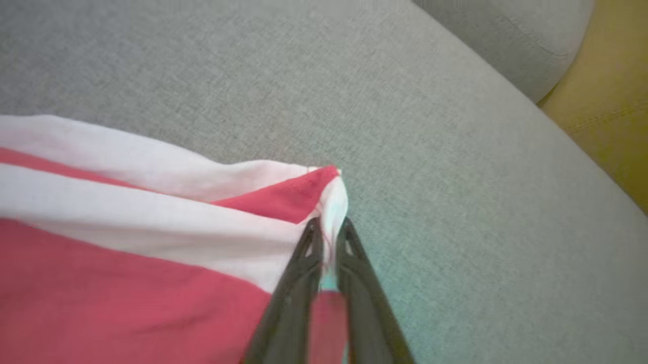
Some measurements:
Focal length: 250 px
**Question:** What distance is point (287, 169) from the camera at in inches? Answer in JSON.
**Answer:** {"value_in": 6.2}

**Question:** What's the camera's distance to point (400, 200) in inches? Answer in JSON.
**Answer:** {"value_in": 7.1}

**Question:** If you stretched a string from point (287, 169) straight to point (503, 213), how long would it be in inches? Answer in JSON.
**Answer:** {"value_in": 7.2}

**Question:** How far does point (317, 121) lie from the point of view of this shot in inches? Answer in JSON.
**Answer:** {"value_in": 7.0}

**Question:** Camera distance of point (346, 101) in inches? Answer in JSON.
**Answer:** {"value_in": 7.4}

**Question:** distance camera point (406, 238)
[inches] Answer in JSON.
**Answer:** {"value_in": 6.8}

